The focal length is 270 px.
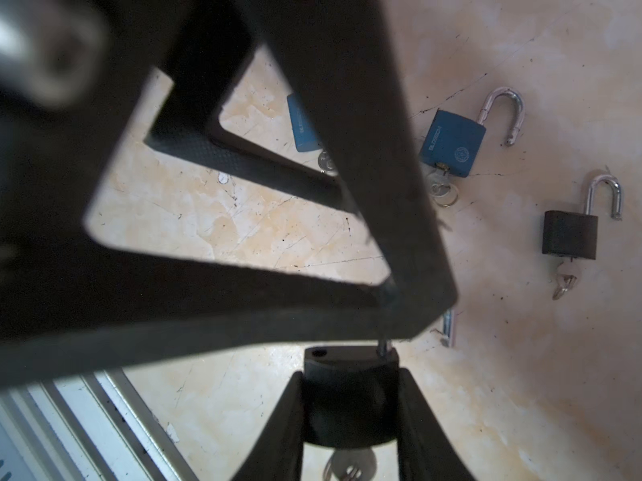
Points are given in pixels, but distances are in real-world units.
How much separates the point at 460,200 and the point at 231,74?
6.66 inches

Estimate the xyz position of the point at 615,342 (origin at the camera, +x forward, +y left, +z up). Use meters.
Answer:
(0.166, -0.200, -0.065)

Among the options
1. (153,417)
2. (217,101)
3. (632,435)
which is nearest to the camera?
(217,101)

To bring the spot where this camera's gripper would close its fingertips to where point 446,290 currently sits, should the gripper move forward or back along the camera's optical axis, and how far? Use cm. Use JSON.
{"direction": "back", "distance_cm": 4.3}

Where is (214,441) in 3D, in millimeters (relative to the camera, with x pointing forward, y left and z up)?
(213, 78, -141)

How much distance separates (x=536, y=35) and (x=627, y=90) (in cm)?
7.5

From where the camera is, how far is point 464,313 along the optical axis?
18.5 centimetres

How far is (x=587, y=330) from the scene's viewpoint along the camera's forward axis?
170 millimetres

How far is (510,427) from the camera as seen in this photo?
17.5 cm

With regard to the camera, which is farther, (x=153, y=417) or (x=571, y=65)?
(x=153, y=417)

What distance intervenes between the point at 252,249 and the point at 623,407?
278 millimetres

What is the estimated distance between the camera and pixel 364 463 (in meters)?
0.09

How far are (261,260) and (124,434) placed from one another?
16.4 centimetres

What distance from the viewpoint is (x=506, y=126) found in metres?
0.19

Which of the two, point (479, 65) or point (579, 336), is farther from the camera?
point (479, 65)

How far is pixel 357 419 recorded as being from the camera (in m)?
0.08

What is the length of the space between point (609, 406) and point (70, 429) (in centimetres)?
39.4

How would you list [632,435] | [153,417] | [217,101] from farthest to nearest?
[153,417] → [632,435] → [217,101]

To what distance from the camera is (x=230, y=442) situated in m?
0.21

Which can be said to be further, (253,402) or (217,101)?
(253,402)

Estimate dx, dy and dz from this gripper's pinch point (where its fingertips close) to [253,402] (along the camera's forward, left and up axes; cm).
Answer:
(11.4, 5.7, -6.4)

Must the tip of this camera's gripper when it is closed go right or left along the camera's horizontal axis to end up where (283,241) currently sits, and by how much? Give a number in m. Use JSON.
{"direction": "left", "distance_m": 0.035}

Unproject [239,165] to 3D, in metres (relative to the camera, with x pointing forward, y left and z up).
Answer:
(0.097, 0.028, 0.025)

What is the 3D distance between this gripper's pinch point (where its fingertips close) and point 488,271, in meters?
0.15

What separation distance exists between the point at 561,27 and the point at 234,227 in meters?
0.29

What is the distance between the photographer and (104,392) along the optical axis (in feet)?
0.76

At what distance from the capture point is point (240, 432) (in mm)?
210
